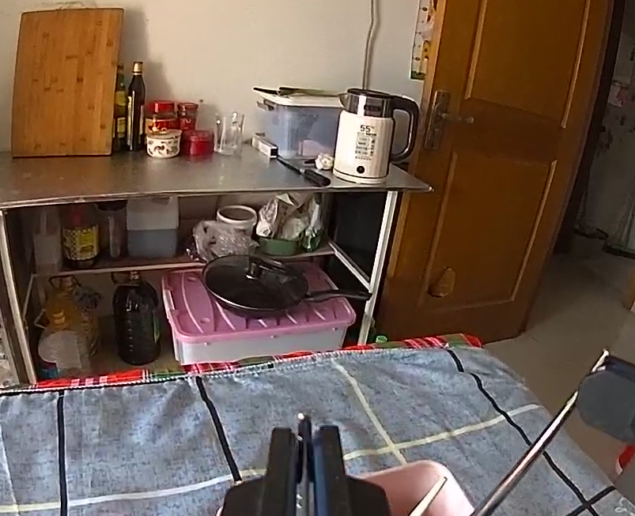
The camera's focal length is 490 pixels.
The depth of the bed at (x=9, y=485) is 0.35m.
From the viewpoint of this photo, the point at (x=426, y=318) is 1.75m away.
The point at (x=66, y=341) lies at roughly 1.29m from the camera.
From the lens, the point at (x=466, y=281) is about 1.76m away.
Between the point at (x=61, y=156) and the point at (x=604, y=47), the one that comes first in depth is the point at (x=61, y=156).
The 3D distance between the bed at (x=9, y=485) and the point at (x=466, y=281) comes to 1.65m.
